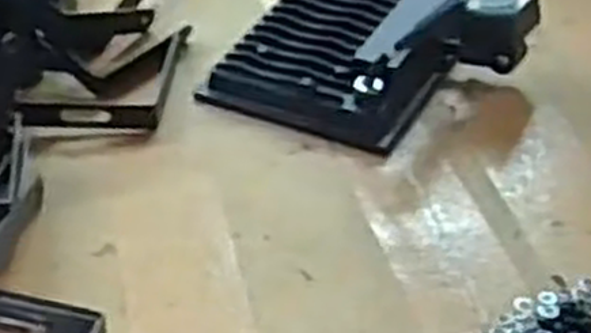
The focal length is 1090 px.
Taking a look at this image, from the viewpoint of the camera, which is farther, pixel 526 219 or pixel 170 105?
pixel 170 105

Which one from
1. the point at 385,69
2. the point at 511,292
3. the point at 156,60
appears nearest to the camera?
the point at 511,292

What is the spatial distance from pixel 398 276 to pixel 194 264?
0.348 ft

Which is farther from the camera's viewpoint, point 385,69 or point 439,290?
point 385,69

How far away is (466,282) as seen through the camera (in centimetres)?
54.2

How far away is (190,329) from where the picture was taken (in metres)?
0.532

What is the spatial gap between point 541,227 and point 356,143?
0.389ft

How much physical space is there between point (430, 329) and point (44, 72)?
319 mm

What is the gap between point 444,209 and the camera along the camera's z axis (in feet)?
1.916

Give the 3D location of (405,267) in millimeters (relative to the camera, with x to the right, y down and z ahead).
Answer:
(56, 51, 555)

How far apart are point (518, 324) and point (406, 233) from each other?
0.269 ft

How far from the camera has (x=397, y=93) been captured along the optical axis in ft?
2.076

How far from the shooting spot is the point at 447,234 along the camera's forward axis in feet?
1.867

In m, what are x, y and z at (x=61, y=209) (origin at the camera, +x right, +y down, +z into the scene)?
(-0.130, 0.024, 0.602)

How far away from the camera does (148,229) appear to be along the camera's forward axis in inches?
23.21

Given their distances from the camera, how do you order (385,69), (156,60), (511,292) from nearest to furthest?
(511,292), (385,69), (156,60)

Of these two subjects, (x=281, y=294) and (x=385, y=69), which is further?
(x=385, y=69)

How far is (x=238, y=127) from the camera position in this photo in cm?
65.0

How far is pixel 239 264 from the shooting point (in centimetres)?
56.2

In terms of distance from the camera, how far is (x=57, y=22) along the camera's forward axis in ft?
2.276

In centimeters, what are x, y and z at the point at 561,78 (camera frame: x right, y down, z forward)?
(16.3, -5.4, 66.2)

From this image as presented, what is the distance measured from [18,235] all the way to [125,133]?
3.84 inches

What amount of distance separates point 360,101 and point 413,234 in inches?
3.76
